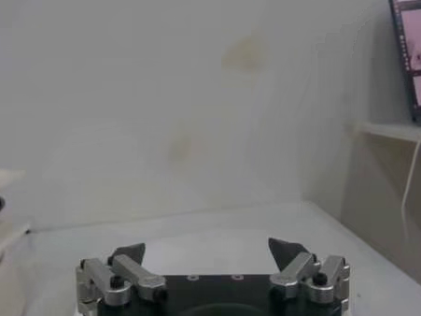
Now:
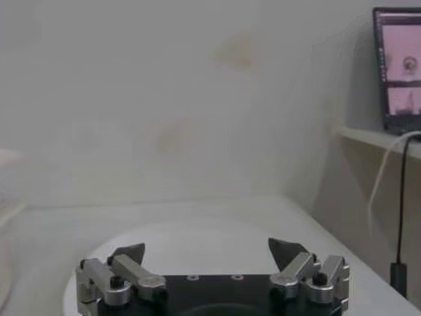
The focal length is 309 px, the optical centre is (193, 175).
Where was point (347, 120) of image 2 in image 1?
[371, 115]
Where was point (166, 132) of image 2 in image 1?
[179, 142]
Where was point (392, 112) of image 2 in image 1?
[420, 103]
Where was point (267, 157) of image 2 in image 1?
[286, 161]
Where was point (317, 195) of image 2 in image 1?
[344, 198]
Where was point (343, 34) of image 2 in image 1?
[358, 25]
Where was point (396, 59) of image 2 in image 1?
[420, 45]
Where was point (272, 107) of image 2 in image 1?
[287, 109]
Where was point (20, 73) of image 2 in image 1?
[32, 95]
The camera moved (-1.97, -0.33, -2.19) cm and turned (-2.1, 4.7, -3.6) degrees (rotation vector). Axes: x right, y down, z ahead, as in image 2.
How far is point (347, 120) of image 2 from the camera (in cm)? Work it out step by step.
In image 1: (371, 115)
Lens distortion: small
Corrected for the turn = (371, 115) rotated by (2.1, -4.7, 3.6) degrees = (343, 116)
Shift in x = 343 - 347 = -4 px, too small to triangulate
Depth by eye ≈ 71.0 cm
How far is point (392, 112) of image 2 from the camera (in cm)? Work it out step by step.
In image 1: (420, 103)
Lens distortion: small
Corrected for the turn = (420, 103) rotated by (2.1, -4.7, 3.6) degrees = (389, 108)
Shift in y = 108 - 112 = -4 px, too small to triangulate
Depth by eye ≈ 63.3 cm
